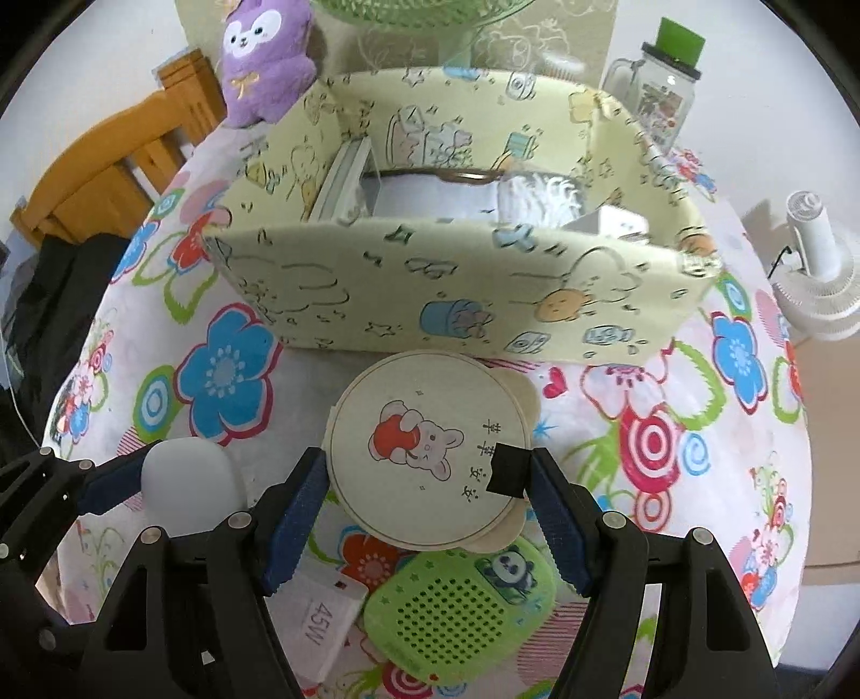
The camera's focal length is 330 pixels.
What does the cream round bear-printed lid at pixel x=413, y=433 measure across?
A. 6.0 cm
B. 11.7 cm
A
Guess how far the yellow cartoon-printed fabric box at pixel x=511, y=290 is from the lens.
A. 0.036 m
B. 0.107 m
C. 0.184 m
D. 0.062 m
B
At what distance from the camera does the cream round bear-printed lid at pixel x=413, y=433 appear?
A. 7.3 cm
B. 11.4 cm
B
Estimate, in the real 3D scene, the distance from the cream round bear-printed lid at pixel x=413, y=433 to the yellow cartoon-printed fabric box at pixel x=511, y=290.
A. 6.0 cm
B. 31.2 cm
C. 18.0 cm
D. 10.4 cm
A
